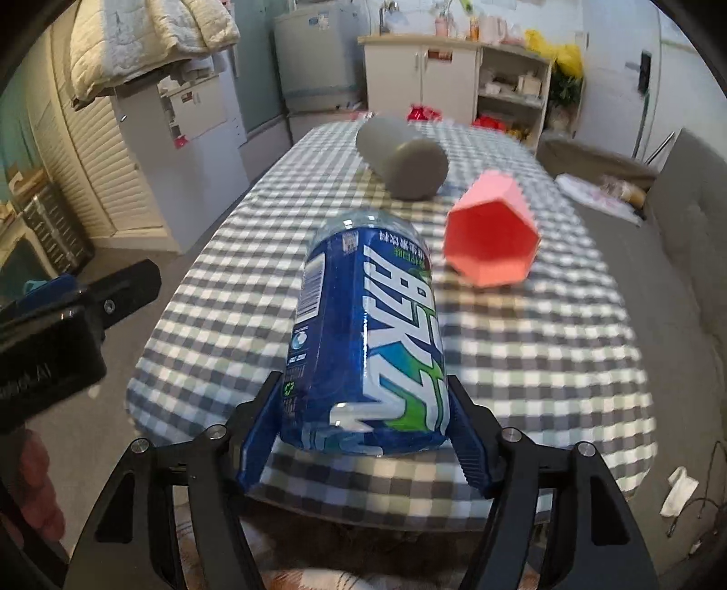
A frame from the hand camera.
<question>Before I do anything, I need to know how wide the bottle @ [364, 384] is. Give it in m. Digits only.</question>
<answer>0.056</answer>
